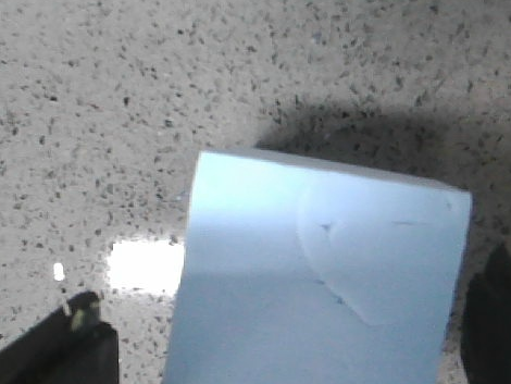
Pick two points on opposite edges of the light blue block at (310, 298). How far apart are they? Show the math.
Actual size ≈ 5.8 cm
Edges: (183, 274), (444, 324)
Size in pixels = √((444 − 183)² + (324 − 274)²) = 266 px
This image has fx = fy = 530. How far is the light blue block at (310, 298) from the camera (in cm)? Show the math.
Distance = focal length × actual size ÷ size in pixels = 530 × 5.8 ÷ 266 = 11.6 cm
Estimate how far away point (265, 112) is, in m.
0.176
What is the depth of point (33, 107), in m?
0.187
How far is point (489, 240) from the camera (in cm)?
16.8
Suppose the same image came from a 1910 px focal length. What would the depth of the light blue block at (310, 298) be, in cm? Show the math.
Distance = focal length × actual size ÷ size in pixels = 1910 × 5.8 ÷ 266 = 41.6 cm
